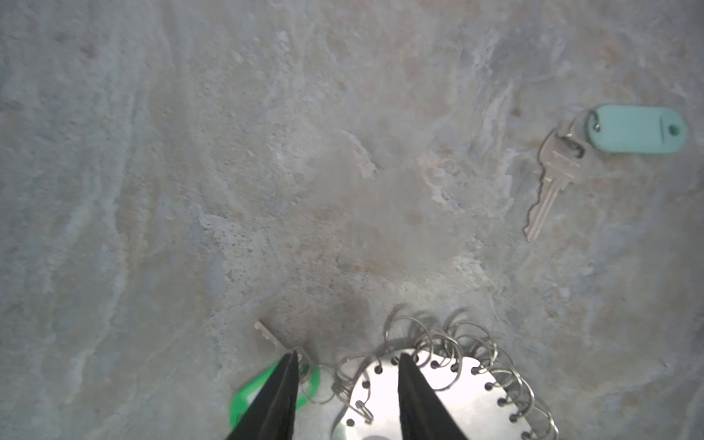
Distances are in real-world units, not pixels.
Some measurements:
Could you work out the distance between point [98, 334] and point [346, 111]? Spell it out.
sixteen centimetres

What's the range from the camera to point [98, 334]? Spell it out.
twelve centimetres

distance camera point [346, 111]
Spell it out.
twelve centimetres

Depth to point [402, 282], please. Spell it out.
twelve centimetres

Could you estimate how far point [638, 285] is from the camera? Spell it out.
twelve centimetres

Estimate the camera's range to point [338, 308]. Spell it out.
twelve centimetres

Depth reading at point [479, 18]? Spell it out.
twelve centimetres

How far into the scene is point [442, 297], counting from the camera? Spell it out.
twelve centimetres

